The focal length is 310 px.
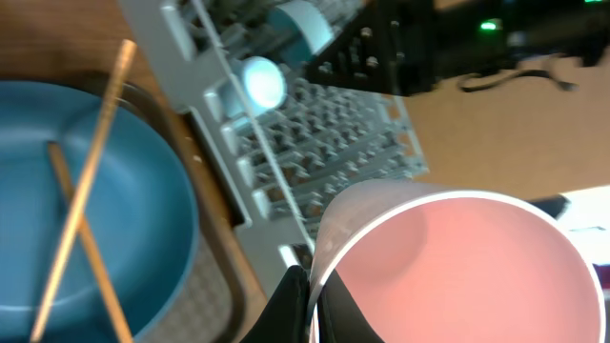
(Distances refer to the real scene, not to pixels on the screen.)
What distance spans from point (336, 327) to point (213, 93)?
309 mm

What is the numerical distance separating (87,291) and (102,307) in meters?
0.018

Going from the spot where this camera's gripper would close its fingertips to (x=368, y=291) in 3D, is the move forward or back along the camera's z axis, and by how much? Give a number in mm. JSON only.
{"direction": "forward", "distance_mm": 37}

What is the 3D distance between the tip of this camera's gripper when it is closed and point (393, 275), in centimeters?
6.0

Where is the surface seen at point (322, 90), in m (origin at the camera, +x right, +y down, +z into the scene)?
(0.030, -0.157, 0.599)

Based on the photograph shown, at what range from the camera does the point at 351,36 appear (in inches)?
8.96

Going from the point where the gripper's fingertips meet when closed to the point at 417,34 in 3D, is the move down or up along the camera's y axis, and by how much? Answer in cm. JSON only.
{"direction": "up", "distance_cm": 13.1}

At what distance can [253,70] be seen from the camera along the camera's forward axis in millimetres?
325

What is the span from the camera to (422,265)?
0.139 metres

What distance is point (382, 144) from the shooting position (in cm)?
70.5

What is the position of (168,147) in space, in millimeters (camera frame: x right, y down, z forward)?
(-128, -23, 285)

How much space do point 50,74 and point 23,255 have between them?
0.509 ft

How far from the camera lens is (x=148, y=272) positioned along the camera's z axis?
275mm

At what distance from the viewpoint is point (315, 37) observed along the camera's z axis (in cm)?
43.5

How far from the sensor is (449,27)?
0.749 ft

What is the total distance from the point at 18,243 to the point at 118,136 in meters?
0.106

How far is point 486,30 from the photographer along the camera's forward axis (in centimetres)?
22.0

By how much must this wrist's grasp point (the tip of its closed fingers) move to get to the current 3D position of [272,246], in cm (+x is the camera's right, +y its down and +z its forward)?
(-4.0, 5.3, 26.6)

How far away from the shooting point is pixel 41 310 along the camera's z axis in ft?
0.704

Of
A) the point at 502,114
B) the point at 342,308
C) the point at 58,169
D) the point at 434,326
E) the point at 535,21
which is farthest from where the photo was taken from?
the point at 502,114

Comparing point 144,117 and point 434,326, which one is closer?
point 434,326

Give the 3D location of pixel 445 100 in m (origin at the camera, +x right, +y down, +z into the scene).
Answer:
(0.339, -0.175, 0.754)

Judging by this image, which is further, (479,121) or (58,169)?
(479,121)

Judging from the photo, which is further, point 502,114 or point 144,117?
point 502,114

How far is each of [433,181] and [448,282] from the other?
2.514 ft

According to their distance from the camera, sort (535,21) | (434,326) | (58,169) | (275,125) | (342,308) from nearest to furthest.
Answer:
(342,308)
(434,326)
(535,21)
(58,169)
(275,125)

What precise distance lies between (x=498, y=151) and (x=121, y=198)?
78.0 centimetres
